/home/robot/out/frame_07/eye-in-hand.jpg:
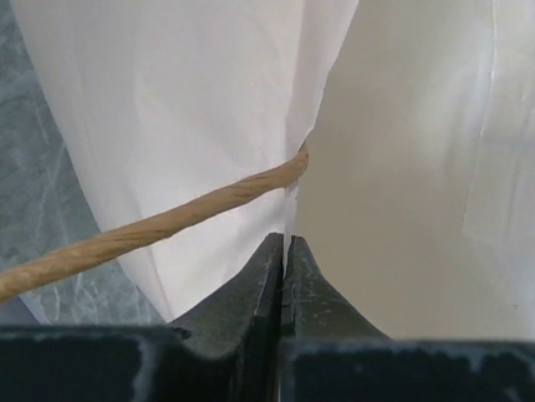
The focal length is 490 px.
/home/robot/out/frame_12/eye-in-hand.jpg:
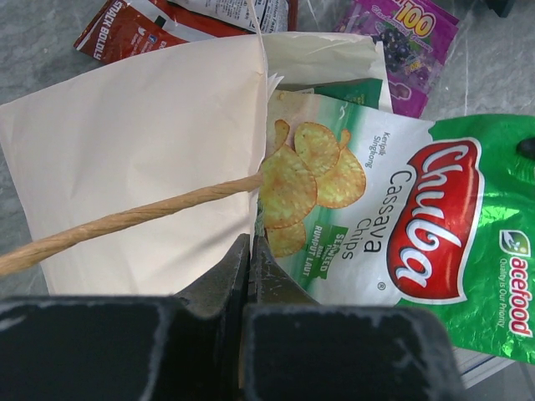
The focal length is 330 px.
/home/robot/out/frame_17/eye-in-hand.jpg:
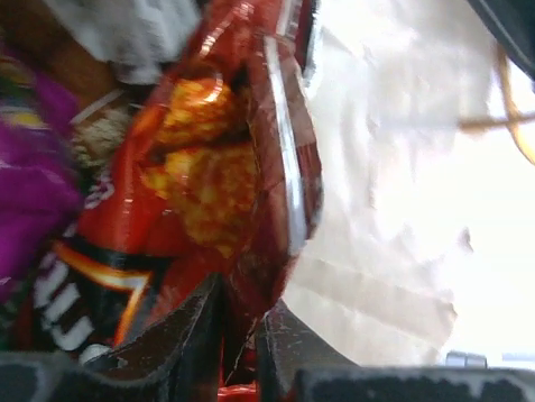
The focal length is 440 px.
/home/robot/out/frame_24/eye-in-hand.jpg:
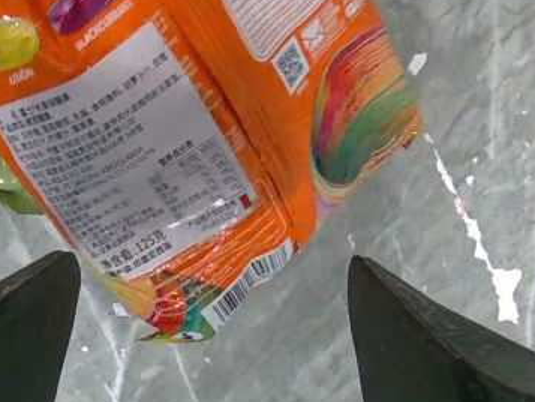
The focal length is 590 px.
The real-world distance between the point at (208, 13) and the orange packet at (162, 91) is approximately 2.2 cm.
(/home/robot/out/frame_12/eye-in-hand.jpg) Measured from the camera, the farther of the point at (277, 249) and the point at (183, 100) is the point at (277, 249).
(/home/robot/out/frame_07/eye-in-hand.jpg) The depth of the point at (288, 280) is 10.6 cm.
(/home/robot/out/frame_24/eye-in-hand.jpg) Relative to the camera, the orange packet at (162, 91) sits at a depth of 14.0 cm.
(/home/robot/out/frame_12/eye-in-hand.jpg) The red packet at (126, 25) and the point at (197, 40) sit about 7.5 cm from each other.
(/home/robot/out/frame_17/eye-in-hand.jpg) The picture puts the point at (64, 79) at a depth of 28.4 cm.
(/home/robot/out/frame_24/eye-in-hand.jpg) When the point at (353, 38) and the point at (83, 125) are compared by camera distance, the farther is the point at (353, 38).
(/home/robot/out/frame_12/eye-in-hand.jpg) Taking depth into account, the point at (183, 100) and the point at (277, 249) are 13.6 cm apart.
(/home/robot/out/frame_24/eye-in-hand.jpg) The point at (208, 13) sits 14.1 cm from the camera.
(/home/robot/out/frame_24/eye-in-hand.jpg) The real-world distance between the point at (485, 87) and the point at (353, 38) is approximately 8.6 cm.
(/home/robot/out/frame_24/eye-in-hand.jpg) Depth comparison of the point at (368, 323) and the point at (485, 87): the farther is the point at (485, 87).
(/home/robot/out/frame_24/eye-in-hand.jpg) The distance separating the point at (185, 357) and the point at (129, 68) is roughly 13.6 cm.
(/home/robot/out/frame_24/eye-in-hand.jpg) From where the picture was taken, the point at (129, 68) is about 13.5 cm away.
